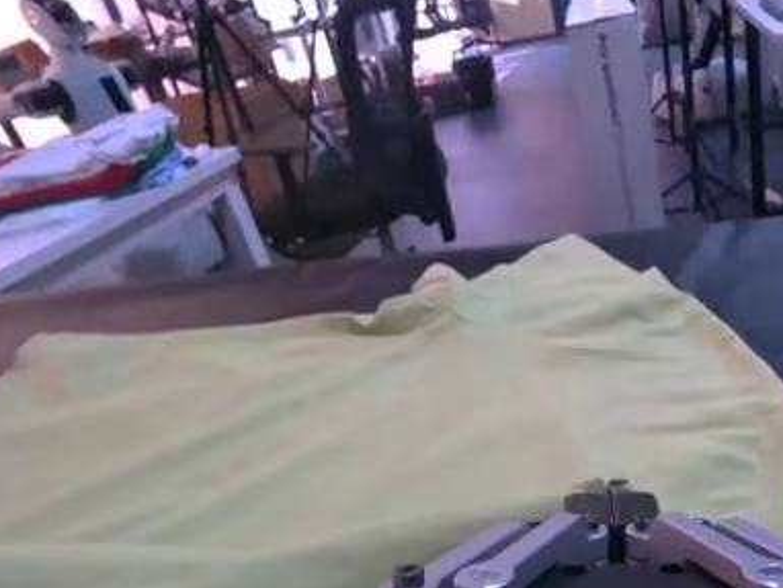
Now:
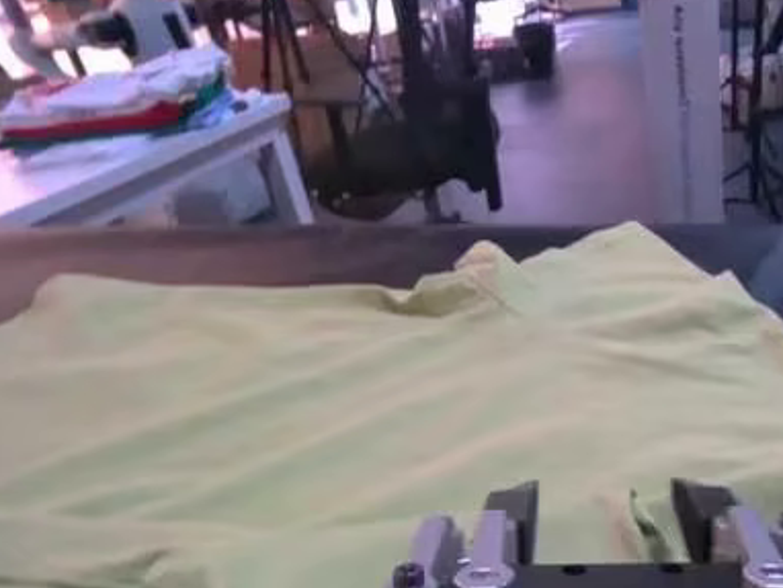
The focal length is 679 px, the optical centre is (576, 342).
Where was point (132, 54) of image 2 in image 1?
[71, 120]
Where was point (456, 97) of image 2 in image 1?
[401, 134]
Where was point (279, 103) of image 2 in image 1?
[229, 156]
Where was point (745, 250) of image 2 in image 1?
[673, 249]
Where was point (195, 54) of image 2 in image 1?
[143, 115]
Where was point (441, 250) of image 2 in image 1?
[400, 276]
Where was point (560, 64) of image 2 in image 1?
[501, 94]
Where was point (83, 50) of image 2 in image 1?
[19, 120]
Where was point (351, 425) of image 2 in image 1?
[332, 433]
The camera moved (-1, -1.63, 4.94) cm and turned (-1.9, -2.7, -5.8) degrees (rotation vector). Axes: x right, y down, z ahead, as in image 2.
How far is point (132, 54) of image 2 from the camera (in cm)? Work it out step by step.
Same point in image 1: (71, 120)
Lens distortion: small
With the camera's turn undone = (71, 120) rotated by (1.9, 2.7, 5.8) degrees = (138, 55)
Shift in x = 138 - 132 = 6 px, too small to triangulate
Depth ~ 260.3 cm
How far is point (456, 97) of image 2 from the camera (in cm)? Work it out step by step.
Same point in image 1: (401, 134)
Lens distortion: small
With the camera's turn undone = (401, 134) rotated by (1.9, 2.7, 5.8) degrees = (456, 96)
Shift in y = 96 - 97 = -1 px, too small to triangulate
Depth ~ 192.3 cm
